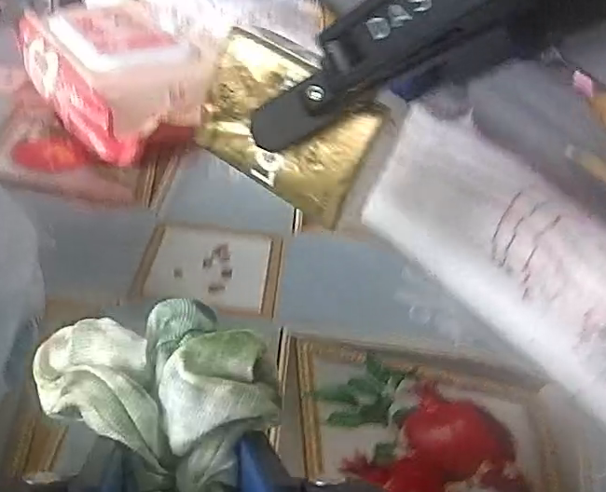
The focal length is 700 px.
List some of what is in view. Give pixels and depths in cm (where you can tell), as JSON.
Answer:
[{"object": "crumpled green-and-white cloth", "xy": [174, 387]}, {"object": "table", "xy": [221, 266], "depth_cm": 32.1}, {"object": "gold packet", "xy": [323, 172]}]

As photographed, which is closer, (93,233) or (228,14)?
(93,233)

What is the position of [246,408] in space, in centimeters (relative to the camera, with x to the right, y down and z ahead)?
(-1.1, 3.1, 13.2)

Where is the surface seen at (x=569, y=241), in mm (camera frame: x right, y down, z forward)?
(128, -3, 317)

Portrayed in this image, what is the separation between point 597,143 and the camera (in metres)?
0.480

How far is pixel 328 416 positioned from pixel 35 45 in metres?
0.338

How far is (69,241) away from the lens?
0.325 meters

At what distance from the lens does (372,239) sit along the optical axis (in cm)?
36.3

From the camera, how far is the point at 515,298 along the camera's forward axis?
317mm

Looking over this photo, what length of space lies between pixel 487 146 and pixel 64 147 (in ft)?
0.821

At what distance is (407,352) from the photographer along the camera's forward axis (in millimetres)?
297

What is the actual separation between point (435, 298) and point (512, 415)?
0.247 ft

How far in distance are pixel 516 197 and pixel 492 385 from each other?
9.8 centimetres

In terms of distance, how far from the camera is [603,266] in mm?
310

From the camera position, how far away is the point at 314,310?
30.7 centimetres

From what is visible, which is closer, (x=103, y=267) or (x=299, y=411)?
(x=299, y=411)

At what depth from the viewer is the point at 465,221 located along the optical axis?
33.7 centimetres

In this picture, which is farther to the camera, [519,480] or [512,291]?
[512,291]
